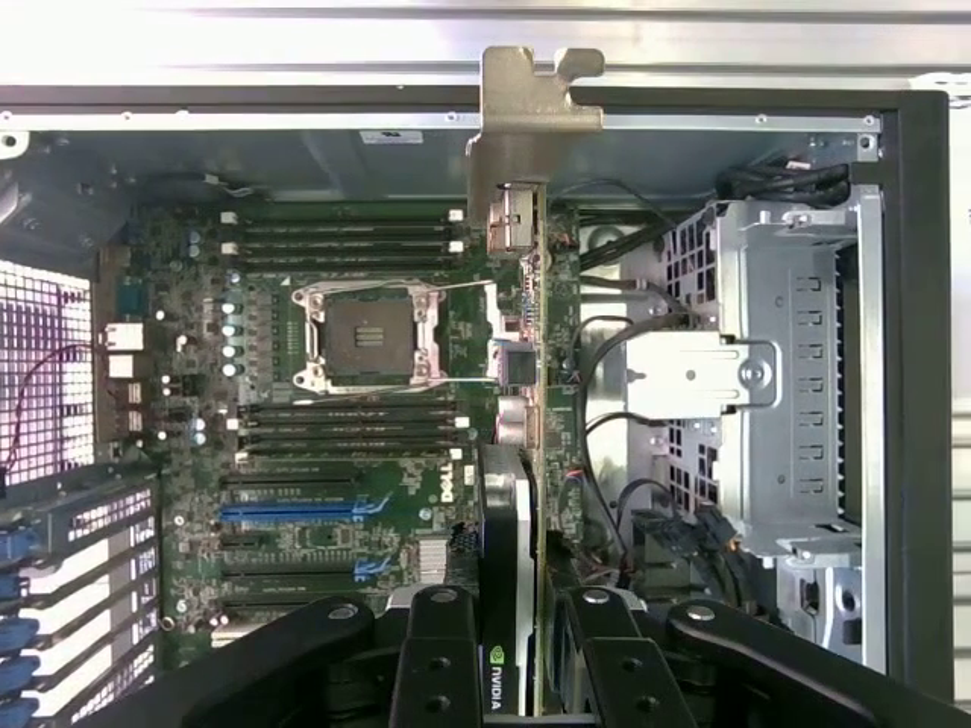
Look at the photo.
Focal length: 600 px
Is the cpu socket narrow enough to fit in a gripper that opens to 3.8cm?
no

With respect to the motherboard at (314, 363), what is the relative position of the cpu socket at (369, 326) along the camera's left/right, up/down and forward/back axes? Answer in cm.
3.6cm to the right; 2.4cm up; 0.2cm forward

